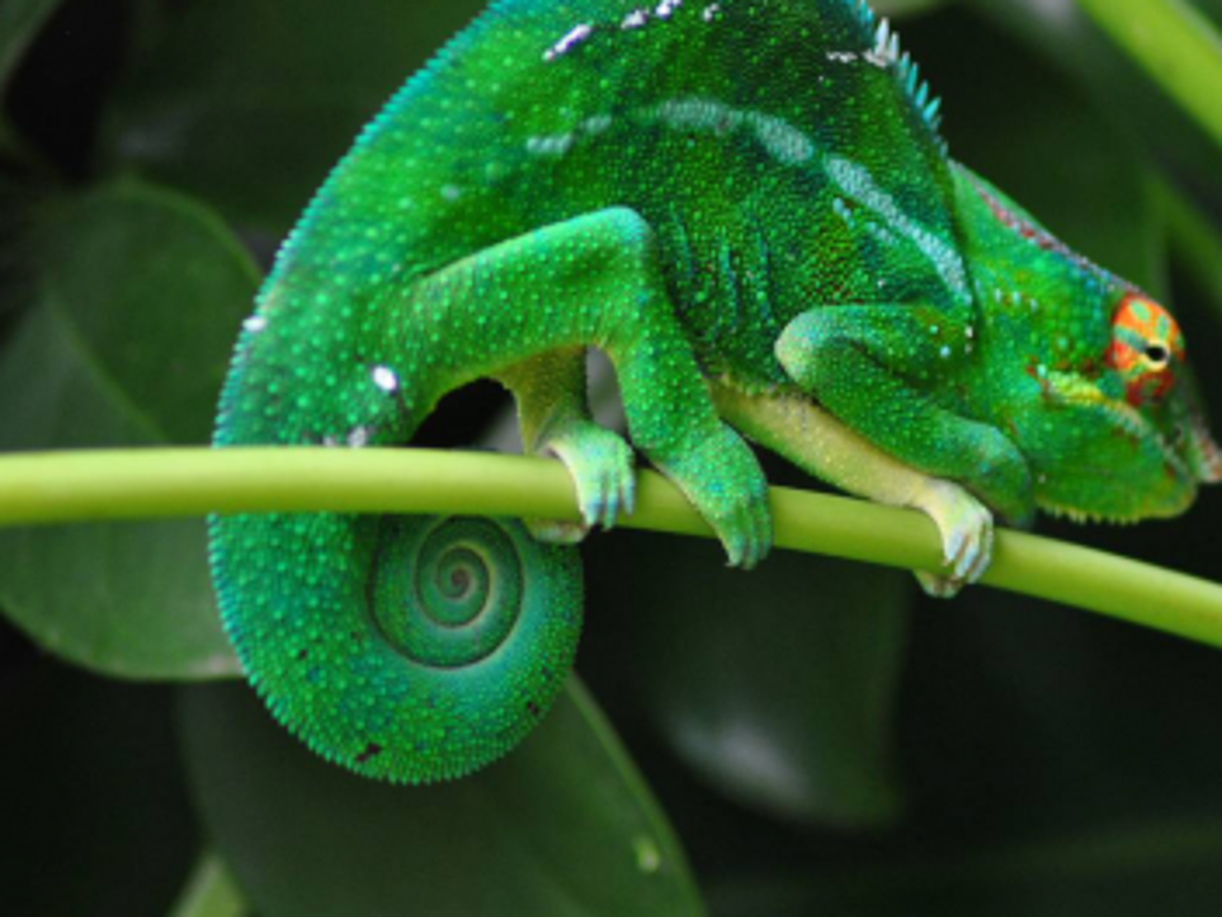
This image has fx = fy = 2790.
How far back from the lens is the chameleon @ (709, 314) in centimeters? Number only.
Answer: 36.3
